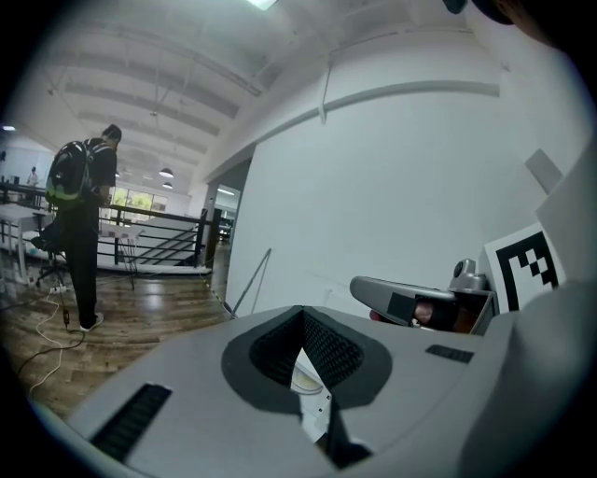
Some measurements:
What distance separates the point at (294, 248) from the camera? 36.2 inches
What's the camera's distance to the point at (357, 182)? 27.3 inches
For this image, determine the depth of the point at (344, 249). 27.7 inches
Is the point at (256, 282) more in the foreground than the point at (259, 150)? yes
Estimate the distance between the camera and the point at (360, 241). 25.8 inches
